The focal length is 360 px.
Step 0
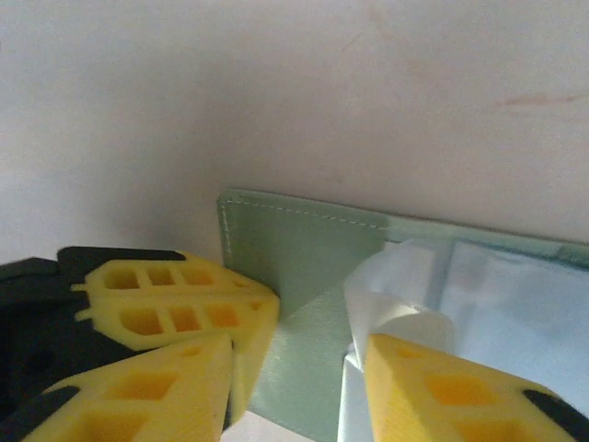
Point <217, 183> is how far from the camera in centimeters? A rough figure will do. 13
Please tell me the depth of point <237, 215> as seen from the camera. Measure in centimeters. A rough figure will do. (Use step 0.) 13
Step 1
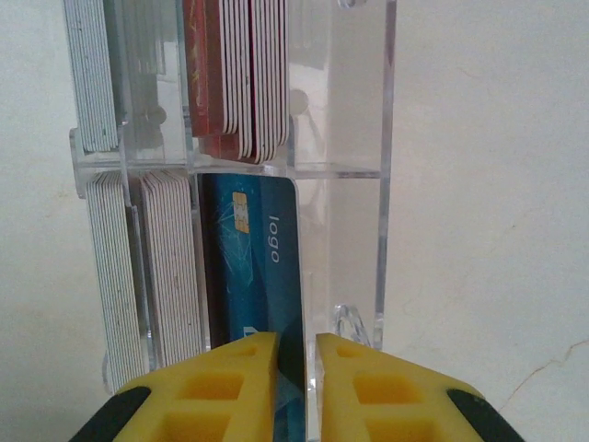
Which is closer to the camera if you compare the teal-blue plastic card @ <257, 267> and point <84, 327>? teal-blue plastic card @ <257, 267>
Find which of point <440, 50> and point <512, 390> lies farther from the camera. point <512, 390>
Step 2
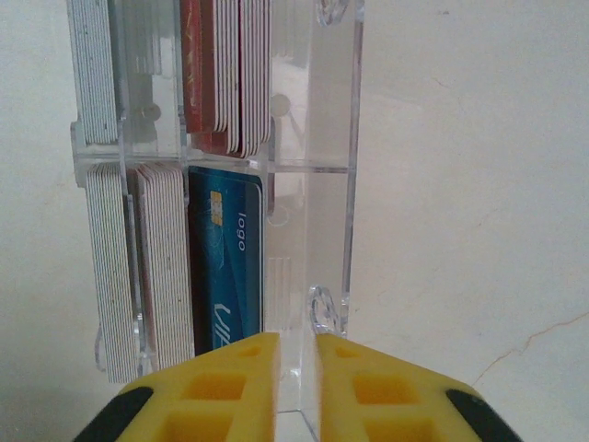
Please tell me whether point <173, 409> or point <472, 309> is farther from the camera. point <472, 309>
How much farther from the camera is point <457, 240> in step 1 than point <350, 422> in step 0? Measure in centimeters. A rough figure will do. 4
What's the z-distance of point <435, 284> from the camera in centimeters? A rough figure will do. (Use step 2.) 22
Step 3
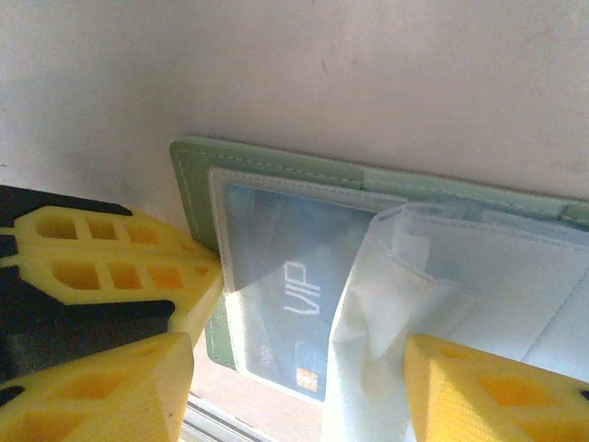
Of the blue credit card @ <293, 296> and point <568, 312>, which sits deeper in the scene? blue credit card @ <293, 296>
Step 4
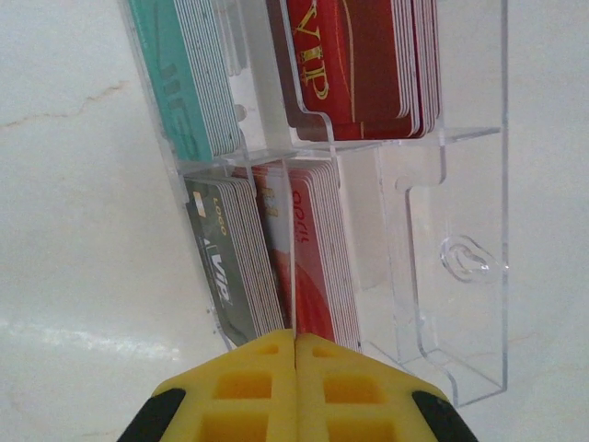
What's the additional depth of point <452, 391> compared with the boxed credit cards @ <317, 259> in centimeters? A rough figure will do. 15
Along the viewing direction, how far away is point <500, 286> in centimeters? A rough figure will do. 26
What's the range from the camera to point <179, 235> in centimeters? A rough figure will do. 18
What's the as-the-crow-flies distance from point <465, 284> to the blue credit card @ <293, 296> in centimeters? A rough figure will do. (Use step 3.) 5
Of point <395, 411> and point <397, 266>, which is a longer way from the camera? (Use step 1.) point <397, 266>
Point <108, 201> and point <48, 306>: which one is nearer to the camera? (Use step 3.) point <48, 306>
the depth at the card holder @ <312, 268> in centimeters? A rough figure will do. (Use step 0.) 13
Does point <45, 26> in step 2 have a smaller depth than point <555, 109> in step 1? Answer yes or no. yes
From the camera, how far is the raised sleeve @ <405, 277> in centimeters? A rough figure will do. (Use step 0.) 11
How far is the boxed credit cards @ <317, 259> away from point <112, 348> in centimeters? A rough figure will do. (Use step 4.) 13
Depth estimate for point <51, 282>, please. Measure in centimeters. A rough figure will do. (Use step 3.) 8
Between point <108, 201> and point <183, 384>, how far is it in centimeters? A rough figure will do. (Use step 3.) 8
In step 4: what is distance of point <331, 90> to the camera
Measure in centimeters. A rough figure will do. 11
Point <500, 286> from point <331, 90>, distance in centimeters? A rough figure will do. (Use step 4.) 22
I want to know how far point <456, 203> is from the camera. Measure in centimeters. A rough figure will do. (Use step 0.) 10
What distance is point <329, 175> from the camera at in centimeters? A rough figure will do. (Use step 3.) 9
